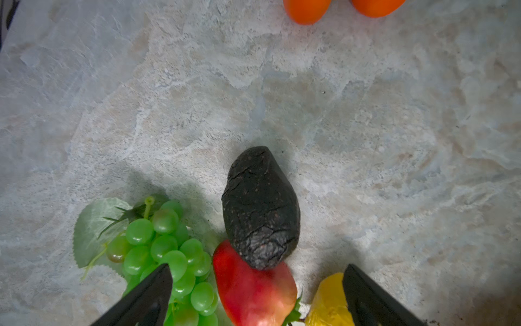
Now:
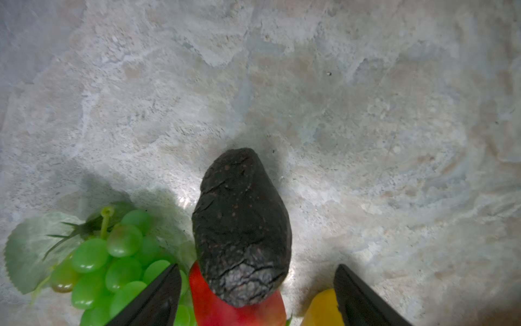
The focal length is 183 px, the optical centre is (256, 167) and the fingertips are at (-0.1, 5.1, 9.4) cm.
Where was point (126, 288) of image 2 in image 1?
[167, 256]
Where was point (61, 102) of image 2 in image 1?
[121, 115]
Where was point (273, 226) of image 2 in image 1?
[286, 199]
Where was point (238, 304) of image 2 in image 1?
[259, 265]
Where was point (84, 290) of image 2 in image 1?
[133, 259]
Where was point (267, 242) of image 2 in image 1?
[282, 209]
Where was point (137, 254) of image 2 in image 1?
[174, 233]
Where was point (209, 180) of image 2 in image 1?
[235, 168]
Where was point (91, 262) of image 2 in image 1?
[140, 236]
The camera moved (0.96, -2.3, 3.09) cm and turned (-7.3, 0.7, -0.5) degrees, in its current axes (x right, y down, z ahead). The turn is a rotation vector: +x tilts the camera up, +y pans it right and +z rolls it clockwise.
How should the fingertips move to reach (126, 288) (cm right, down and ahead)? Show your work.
In image 1: (167, 256)
Lens distortion: small
Without the rotation = (167, 256) rotated by (7.3, -0.7, 0.5) degrees = (168, 228)
Parallax in y = 228 - 288 = -60 px
Pixels from centre = 228 - 167 = 61 px
Depth = (focal length × move down - pixels from centre × move ahead) / parallax = (183 × (-2.3) - 61 × 3.09) / (-60) = (-420.9 - 188.49) / (-60) = -609.39 / (-60) = 10.2 cm
Right of the camera ≈ -7.3 cm
Down from the camera ≈ 6.3 cm
Offset = (right, down, depth) - fingertips = (-7.3, 6.3, 10.2) - (-0.1, 5.1, 9.4) = (-7.2, 1.2, 0.8) cm
If I closed now, would that point be between the fingertips? no
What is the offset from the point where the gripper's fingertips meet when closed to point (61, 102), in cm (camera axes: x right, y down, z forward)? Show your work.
In image 1: (121, 115)
Lens distortion: small
Without the rotation = (121, 115) rotated by (7.3, -0.7, 0.5) degrees = (112, 87)
Parallax in x = 112 - 61 = 51 px
Pixels from centre = 112 - 256 = -144 px
Depth = (focal length × move right - pixels from centre × move ahead) / parallax = (183 × 0.96 - (-144) × 3.09) / 51 = (175.68 - (-444.96)) / 51 = 620.64 / 51 = 12.2 cm
Right of the camera ≈ -13.0 cm
Down from the camera ≈ -4.1 cm
Offset = (right, down, depth) - fingertips = (-13.0, -4.1, 12.2) - (-0.1, 5.1, 9.4) = (-12.9, -9.2, 2.8) cm
If I closed now, would that point be between the fingertips? no
